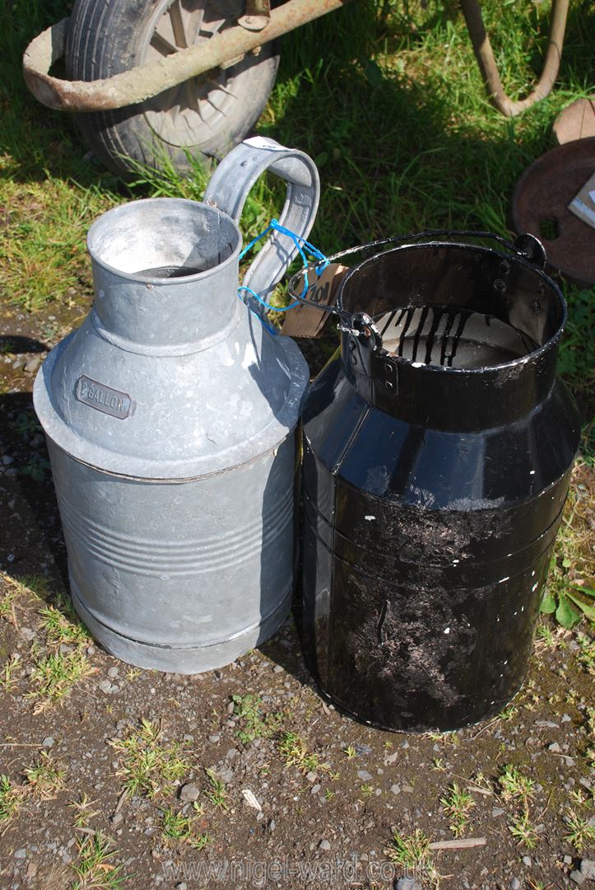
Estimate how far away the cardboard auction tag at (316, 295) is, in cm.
245.5
